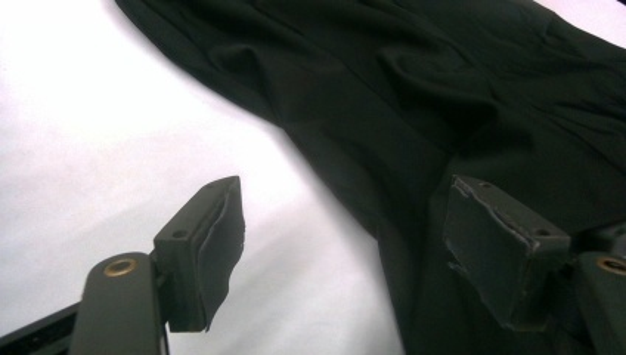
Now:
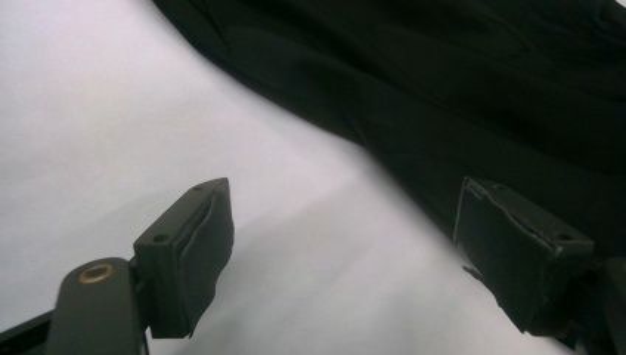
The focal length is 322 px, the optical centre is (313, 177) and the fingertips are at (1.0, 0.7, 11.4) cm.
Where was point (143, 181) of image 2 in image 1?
[133, 191]
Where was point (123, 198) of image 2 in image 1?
[114, 206]
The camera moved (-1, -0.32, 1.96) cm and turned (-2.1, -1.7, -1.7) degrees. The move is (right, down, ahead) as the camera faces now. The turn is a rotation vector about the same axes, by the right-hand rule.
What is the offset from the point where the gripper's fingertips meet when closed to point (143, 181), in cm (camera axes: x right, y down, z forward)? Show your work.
Same point in image 1: (133, 191)
Lens distortion: small
With the camera's turn undone = (133, 191) rotated by (2.1, 1.7, 1.7) degrees = (145, 174)
Disparity in y = 174 - 181 = -7 px, too small to triangulate
Depth ≈ 12.4 cm
Right of the camera = (x - centre x) * depth / focal length = (143 - 313) * 12.4 / 322 = -6.5 cm
Down from the camera = (y - centre y) * depth / focal length = (181 - 177) * 12.4 / 322 = 0.2 cm
From the fingertips = (right, down, depth) - fingertips = (-6.5, 0.2, 12.4) - (1.0, 0.7, 11.4) = (-7.5, -0.5, 1.0) cm
Between the fingers? no
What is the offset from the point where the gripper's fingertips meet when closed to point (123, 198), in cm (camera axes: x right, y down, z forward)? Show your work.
Same point in image 1: (114, 206)
Lens distortion: small
With the camera's turn undone = (114, 206) rotated by (2.1, 1.7, 1.7) degrees = (127, 188)
Disparity in y = 188 - 198 = -10 px
Pixels from centre = 188 - 177 = 11 px
Depth = (focal length * move down - pixels from centre * move ahead) / disparity = (322 * (-0.32) - 11 * 1.96) / (-10) = (-103.04 - 21.56) / (-10) = -124.6 / (-10) = 12.5 cm
Right of the camera = (x - centre x) * depth / focal length = (123 - 313) * 12.5 / 322 = -7.4 cm
Down from the camera = (y - centre y) * depth / focal length = (198 - 177) * 12.5 / 322 = 0.8 cm
From the fingertips = (right, down, depth) - fingertips = (-7.4, 0.8, 12.5) - (1.0, 0.7, 11.4) = (-8.4, 0.1, 1.1) cm
Between the fingers? no
